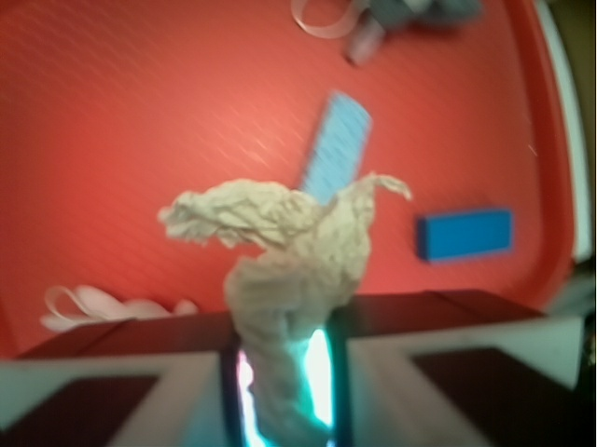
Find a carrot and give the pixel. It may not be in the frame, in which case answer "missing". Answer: missing
